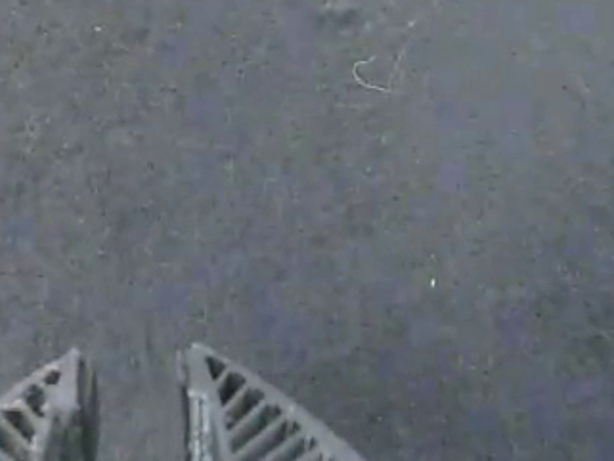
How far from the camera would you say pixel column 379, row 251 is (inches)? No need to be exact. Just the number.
8
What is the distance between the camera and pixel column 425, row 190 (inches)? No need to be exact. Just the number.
8
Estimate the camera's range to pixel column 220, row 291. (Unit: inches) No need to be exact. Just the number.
8
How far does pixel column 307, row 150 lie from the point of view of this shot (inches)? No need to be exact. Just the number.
8
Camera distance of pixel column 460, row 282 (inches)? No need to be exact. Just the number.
8
